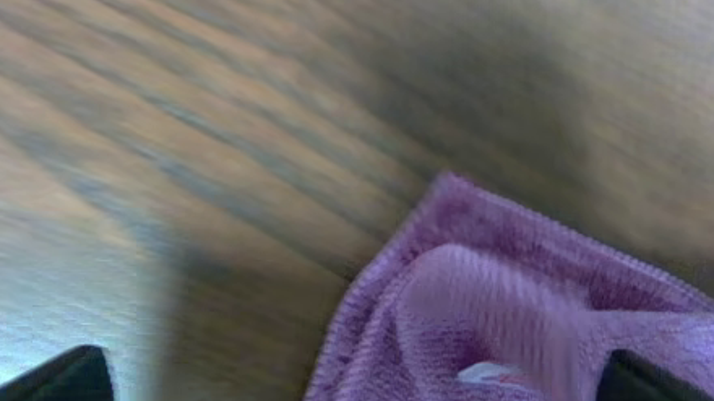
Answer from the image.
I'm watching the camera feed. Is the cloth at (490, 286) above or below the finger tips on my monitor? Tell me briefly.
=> In the 2D image, the cloth at (490, 286) is above the finger tips.
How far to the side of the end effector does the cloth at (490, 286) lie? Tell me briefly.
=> 4.0 cm right.
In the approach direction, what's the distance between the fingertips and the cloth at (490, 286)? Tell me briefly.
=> About 4.9 cm.
